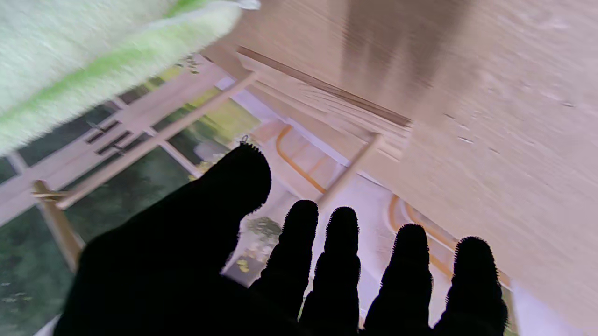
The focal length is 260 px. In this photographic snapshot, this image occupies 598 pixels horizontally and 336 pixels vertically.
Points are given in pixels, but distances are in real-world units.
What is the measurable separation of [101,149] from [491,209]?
69.1cm

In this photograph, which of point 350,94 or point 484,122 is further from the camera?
point 350,94

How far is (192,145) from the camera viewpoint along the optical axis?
1.822ft

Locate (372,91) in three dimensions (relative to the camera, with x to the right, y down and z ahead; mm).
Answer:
(77, -90, 294)

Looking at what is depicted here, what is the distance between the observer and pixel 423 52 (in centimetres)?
22.0

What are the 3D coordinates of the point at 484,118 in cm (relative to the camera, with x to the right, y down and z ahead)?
(15.8, -4.5, 22.5)

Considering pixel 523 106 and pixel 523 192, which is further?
pixel 523 192

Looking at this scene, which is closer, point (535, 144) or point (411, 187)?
point (535, 144)

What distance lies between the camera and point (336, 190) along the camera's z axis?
12.79 inches

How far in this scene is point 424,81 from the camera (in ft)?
0.783

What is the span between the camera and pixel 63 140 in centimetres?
53.3

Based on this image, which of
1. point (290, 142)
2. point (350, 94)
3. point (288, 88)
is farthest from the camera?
point (290, 142)

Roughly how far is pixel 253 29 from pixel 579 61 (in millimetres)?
354

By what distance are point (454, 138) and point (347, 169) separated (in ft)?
0.421

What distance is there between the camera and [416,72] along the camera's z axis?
0.238 meters

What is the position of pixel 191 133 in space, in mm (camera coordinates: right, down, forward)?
(-255, -80, 568)

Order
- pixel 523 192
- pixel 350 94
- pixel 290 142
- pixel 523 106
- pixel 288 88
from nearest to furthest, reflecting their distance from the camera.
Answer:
1. pixel 523 106
2. pixel 523 192
3. pixel 350 94
4. pixel 288 88
5. pixel 290 142

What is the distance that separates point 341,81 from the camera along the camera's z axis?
0.321 meters

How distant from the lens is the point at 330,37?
283 millimetres

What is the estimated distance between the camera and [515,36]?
168mm

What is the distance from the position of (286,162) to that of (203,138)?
19.1 cm

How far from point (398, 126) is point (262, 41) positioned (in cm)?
23.6

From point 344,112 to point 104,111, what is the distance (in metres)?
0.555
